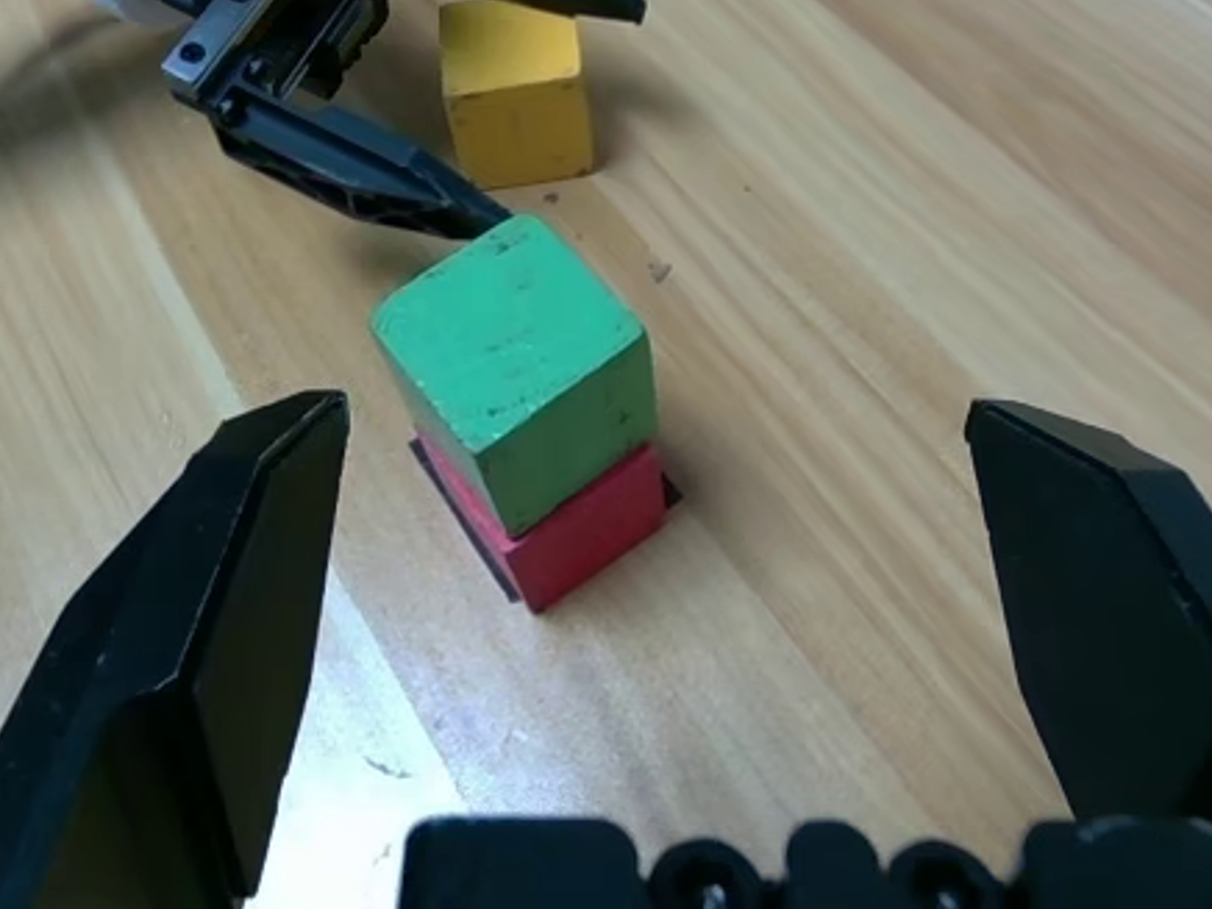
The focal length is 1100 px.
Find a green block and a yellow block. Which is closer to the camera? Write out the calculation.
Green block: pixel (521, 365), depth ≈ 20.4 cm
Yellow block: pixel (515, 101), depth ≈ 30.5 cm
Depths: 20.4 < 30.5
Closer: green block
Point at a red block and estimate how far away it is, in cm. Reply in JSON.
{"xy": [615, 512], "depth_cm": 24.6}
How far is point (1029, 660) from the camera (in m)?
0.112
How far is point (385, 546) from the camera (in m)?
0.274
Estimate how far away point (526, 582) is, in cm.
24.4
